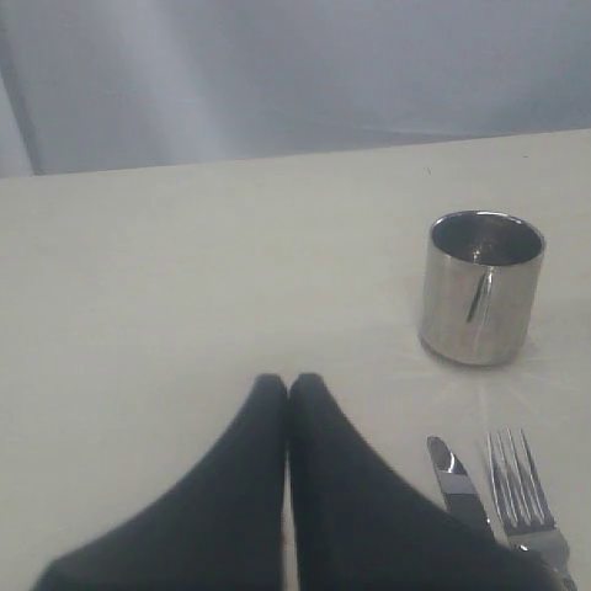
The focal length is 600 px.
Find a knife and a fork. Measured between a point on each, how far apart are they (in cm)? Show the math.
Knife: at (459, 493), depth ≈ 30.8 cm
Fork: at (520, 498), depth ≈ 30.2 cm
Offset in the image plane ≈ 2.8 cm
Depth offset = 30.8 - 30.2 = 0.6 cm
Straight-line distance = √(offset in the image plane² + depth offset²) = √(2.8² + 0.6²) = 2.9 cm
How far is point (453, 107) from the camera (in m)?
0.79
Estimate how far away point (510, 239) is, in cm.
38.3
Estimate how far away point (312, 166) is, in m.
0.67
